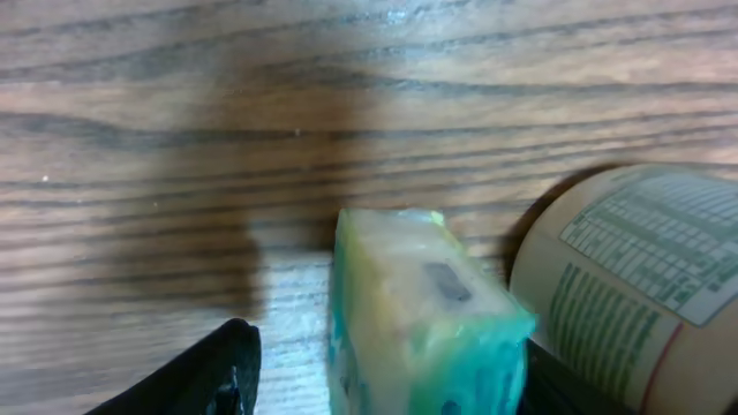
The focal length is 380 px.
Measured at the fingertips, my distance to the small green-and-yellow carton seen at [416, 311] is 0.039 meters.
